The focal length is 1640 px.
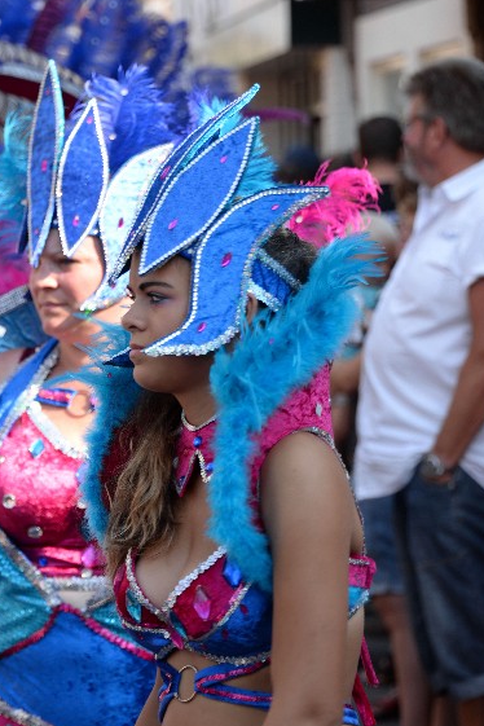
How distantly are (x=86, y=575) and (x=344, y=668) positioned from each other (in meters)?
1.34

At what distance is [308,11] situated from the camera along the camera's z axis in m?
16.3

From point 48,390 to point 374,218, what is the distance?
334 cm

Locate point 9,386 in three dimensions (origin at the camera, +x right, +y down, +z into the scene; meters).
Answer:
(-0.51, 0.05, 3.56)

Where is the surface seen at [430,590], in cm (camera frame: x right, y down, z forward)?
(57, 69, 492)

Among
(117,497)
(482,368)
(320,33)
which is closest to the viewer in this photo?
(117,497)

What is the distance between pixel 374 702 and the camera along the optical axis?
6.72 meters

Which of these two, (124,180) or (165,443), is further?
(124,180)

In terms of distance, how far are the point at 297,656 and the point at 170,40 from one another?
10.6 feet

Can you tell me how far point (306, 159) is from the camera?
861 centimetres

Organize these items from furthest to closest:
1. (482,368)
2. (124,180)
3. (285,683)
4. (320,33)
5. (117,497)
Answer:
(320,33) → (482,368) → (124,180) → (117,497) → (285,683)

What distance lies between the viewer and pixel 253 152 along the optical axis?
94.8 inches

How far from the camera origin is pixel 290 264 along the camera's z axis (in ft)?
7.78

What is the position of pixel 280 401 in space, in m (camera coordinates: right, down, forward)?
(0.05, 0.05, 2.24)

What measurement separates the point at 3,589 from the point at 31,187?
857 millimetres

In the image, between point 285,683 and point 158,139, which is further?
point 158,139

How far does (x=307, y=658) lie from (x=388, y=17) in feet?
42.4

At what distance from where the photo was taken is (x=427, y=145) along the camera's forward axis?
506cm

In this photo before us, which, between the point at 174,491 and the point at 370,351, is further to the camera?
the point at 370,351

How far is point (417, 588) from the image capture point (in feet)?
16.5

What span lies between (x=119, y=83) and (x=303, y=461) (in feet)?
5.47

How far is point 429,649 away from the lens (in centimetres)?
502

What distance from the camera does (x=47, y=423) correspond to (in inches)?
136
